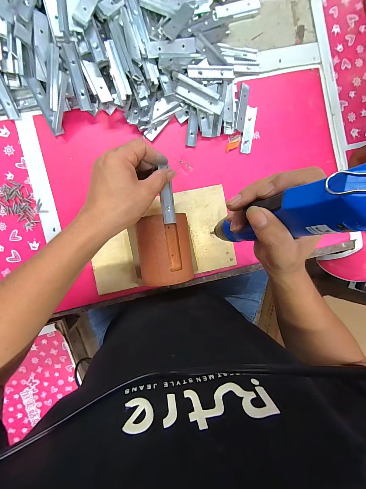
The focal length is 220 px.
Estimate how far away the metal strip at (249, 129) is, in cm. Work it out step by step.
Edge pixels: (252, 107), (244, 154)
True size ≈ 8.4 cm
Size in pixels = √((252 - 244)² + (154 - 107)²) = 48 px
Depth = focal length × true size / size in pixels = 220 × 8.4 / 48 = 38.5 cm
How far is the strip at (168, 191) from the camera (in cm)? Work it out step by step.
Edge pixels: (162, 166), (169, 224)
True size ≈ 8.0 cm
Size in pixels = √((169 - 162)² + (224 - 166)²) = 58 px
Depth = focal length × true size / size in pixels = 220 × 8.0 / 58 = 30.3 cm
